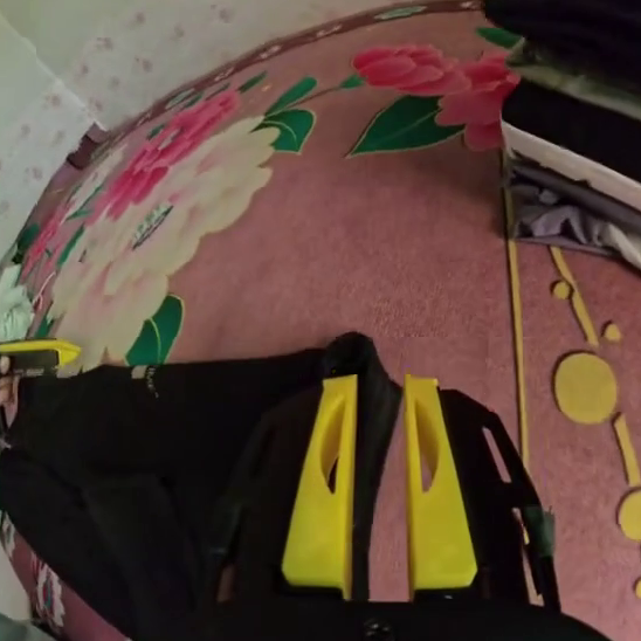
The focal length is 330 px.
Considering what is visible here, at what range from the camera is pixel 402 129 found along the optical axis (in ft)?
1.583

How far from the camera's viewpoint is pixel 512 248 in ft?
0.963

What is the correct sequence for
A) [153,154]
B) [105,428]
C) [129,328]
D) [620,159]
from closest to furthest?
[620,159] → [105,428] → [129,328] → [153,154]

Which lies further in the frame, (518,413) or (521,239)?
(521,239)

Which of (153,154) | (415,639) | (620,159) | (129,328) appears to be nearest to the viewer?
(415,639)

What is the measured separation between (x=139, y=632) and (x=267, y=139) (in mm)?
840

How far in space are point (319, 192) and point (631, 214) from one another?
1.267 ft

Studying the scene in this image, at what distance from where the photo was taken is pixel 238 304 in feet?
1.346

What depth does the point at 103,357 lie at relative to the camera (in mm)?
506

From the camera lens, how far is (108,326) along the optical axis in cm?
55.1

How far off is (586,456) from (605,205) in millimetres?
221

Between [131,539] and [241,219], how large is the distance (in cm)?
47.1

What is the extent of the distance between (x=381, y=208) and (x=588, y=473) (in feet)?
1.175

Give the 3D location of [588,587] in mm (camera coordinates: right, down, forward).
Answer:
(185, 182, 123)

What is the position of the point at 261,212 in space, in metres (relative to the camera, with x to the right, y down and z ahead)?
(-0.093, -0.168, 0.501)

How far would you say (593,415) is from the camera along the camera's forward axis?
7.31 inches

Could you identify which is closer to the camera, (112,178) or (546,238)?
(546,238)

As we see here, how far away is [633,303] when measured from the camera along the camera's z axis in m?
0.210

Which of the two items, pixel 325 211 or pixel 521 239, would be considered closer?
pixel 521 239

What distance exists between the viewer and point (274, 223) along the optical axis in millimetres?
469

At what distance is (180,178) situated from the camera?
761 mm

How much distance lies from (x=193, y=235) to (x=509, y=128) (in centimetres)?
50.1

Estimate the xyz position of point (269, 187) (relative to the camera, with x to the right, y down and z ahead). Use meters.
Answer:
(-0.088, -0.221, 0.532)
